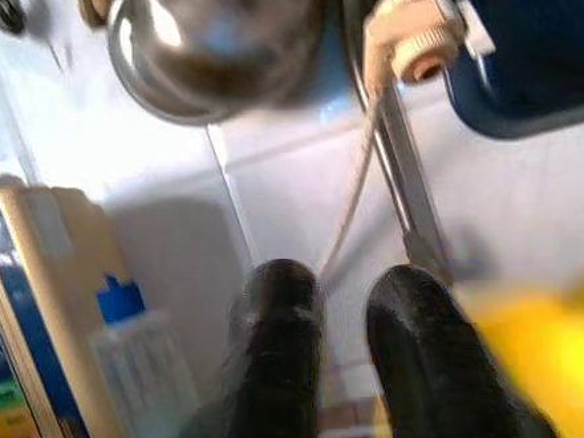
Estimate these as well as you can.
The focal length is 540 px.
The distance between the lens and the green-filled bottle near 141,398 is 14.3 inches.
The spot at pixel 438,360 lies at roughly 2.6 inches from the camera.
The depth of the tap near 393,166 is 20.2 inches.
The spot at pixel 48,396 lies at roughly 14.7 inches from the camera.
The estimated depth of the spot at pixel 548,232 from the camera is 20.6 inches.
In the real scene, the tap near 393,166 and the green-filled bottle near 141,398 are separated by 12.0 inches, point to point.
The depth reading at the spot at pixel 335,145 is 21.0 inches.
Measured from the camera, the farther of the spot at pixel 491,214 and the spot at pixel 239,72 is the spot at pixel 491,214.
